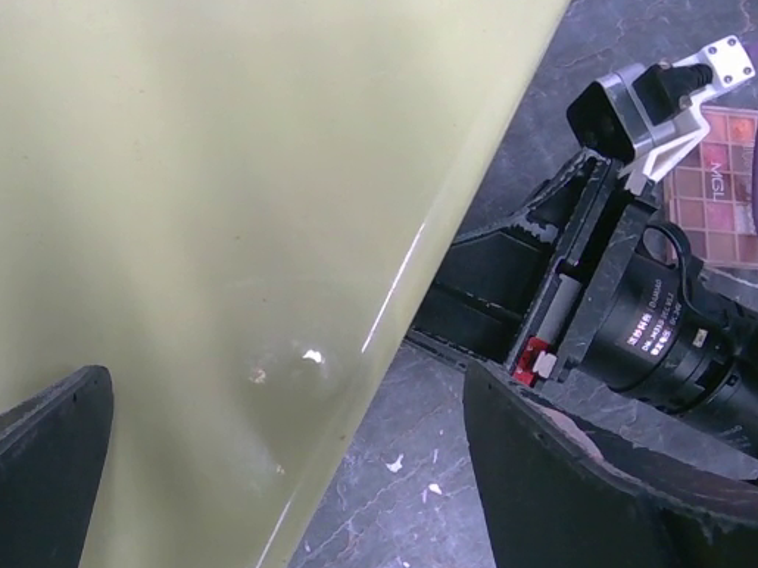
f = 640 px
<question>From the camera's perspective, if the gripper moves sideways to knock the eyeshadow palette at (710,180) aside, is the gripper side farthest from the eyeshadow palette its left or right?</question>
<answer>Left</answer>
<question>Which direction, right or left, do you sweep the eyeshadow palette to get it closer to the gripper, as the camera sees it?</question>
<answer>Left</answer>
